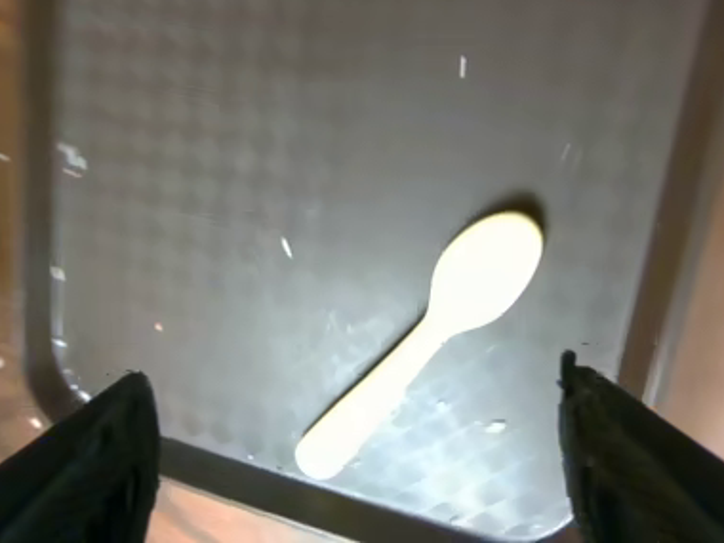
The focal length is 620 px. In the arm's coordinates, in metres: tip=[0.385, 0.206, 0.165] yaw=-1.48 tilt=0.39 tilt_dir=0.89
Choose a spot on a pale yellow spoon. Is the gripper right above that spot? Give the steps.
Pale yellow spoon: at (486, 267)
Where the gripper would land: (466, 219)
Gap right in the picture ~ 0.010 m
Gap up in the picture ~ -0.017 m
Picture right, in the arm's axes = (cos(yaw), sin(yaw)) = (cos(-1.48), sin(-1.48)) = (0.091, -0.996)
Picture up, in the arm's axes = (-sin(yaw), cos(yaw)) = (0.996, 0.091)
Move = gap right * picture right + gap up * picture up = 0.010 * (0.091, -0.996) + (-0.017) * (0.996, 0.091) = (-0.016, -0.012) m
Target = tip + move = (0.385, 0.206) + (-0.016, -0.012) = (0.369, 0.194) m
Distance to move = sqrt((-0.016)**2 + (-0.012)**2) = 0.02000 m
Lined up (within 0.02 m)? 0.02000 >= 0.02, so no
